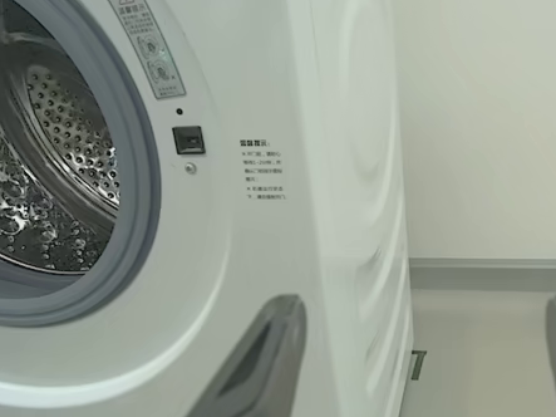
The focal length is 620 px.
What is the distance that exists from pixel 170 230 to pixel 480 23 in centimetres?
65.1

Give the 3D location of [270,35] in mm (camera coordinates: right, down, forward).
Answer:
(-3, -111, 431)

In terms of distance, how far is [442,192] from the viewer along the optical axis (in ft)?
3.45

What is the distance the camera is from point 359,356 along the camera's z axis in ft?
1.88

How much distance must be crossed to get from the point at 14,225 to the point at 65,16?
25.4 cm

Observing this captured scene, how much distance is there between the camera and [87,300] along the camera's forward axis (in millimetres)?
571

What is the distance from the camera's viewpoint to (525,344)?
0.94 meters

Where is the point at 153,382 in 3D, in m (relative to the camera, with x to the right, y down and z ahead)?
(-0.110, 0.154, 0.554)

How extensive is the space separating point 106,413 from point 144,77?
0.994 feet

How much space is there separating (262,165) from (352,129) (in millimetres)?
141

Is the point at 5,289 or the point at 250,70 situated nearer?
the point at 250,70

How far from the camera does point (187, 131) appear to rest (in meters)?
0.49

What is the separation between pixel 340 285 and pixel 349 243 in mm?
46

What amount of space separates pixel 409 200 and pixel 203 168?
64.2cm

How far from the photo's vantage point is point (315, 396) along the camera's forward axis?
50.9 centimetres

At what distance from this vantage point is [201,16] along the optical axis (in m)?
0.44

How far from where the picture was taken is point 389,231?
30.32 inches

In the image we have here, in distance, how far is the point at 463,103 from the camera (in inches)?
39.12

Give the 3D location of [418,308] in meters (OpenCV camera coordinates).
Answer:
(0.259, 0.185, 1.117)
